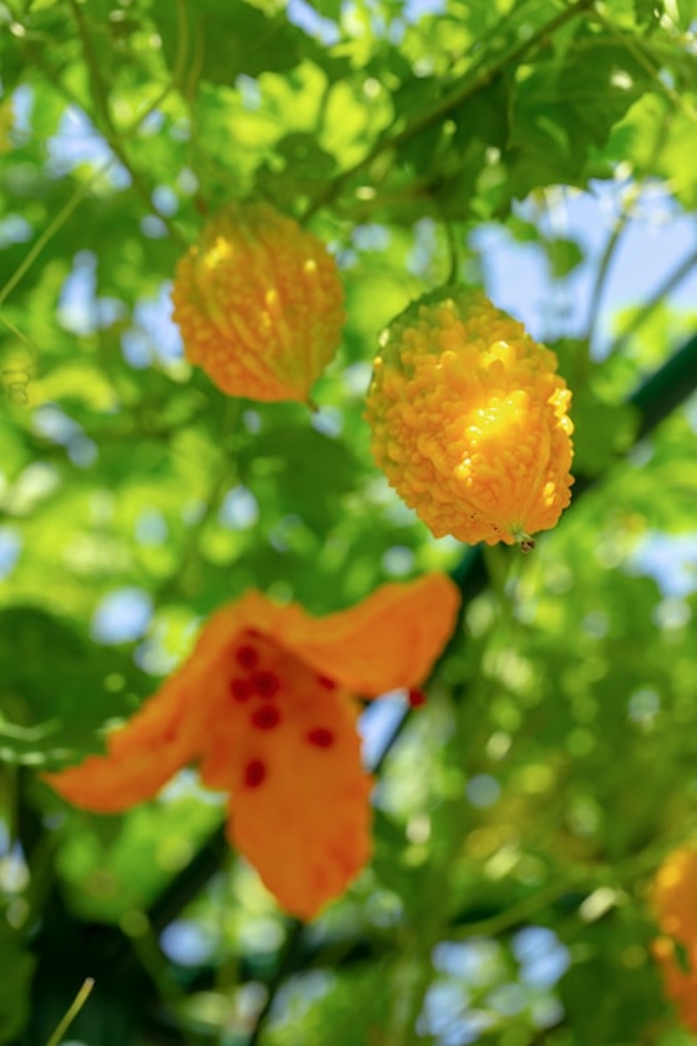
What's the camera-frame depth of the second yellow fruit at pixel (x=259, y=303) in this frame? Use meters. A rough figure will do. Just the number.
1.00
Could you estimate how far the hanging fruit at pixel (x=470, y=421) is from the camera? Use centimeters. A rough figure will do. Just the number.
88
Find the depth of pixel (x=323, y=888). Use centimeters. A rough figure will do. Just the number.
120
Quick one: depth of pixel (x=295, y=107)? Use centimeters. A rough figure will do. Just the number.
131
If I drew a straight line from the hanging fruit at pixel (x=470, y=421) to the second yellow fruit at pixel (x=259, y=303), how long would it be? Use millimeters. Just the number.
150
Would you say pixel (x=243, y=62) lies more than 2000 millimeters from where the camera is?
nope
